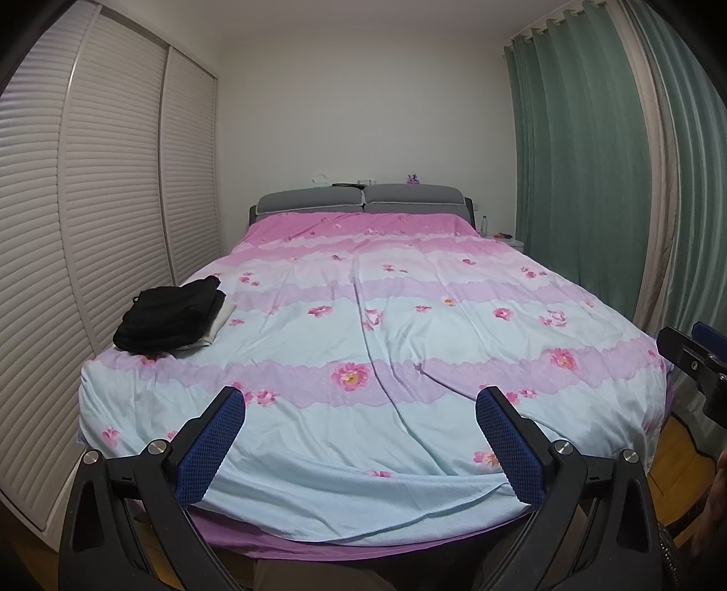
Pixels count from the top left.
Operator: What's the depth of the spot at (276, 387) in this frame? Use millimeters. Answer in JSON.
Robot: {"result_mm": 498}
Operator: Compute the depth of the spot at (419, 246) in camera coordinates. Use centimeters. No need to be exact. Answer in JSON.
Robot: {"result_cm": 133}
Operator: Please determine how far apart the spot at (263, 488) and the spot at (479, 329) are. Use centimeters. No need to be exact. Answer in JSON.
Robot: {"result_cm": 58}
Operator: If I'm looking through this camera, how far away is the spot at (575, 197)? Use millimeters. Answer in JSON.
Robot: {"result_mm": 1472}
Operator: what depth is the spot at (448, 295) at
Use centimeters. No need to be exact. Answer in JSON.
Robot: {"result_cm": 81}
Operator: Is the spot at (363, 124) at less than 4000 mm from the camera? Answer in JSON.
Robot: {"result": true}
